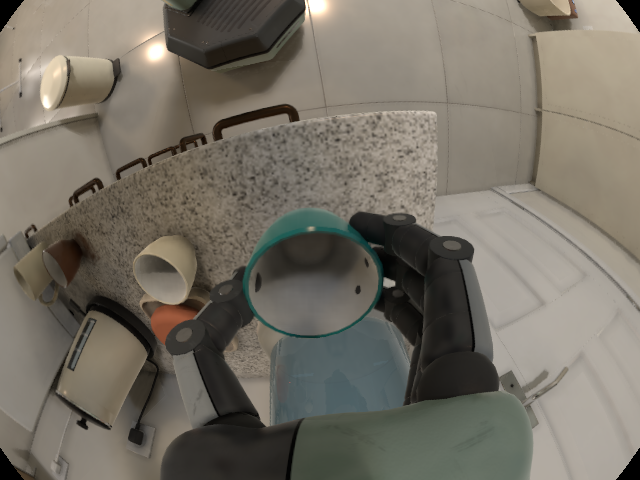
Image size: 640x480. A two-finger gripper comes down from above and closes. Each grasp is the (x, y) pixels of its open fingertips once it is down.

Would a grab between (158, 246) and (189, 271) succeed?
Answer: No

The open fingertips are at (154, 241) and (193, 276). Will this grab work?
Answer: No

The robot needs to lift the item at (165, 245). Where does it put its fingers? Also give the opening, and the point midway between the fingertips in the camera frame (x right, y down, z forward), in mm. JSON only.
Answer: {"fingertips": [[141, 240], [200, 286]], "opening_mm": 90, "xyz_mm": [-173, 28, 226]}

